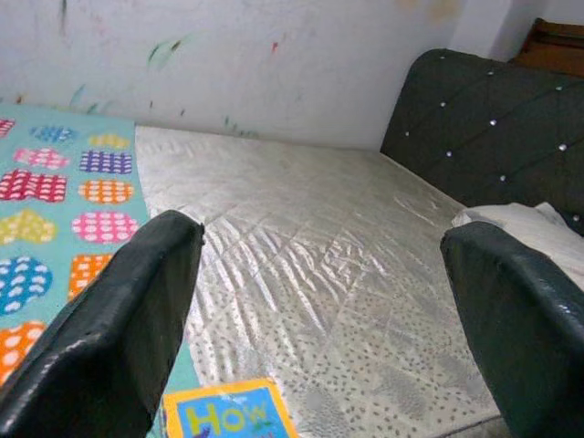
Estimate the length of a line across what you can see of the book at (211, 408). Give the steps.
Physical size ≈ 16.1 cm
Edges: (163, 408), (286, 408)
Size in the image = 286 - 163 = 123 px
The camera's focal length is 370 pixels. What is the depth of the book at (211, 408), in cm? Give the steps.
Distance = focal length × physical size / size in the image = 370 × 16.1 / 123 = 48.4 cm
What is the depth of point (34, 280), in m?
0.591
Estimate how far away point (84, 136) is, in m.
1.097
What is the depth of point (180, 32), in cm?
127.2
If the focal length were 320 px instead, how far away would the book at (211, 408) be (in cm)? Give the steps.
Distance = focal length × physical size / size in the image = 320 × 16.1 / 123 = 41.9 cm
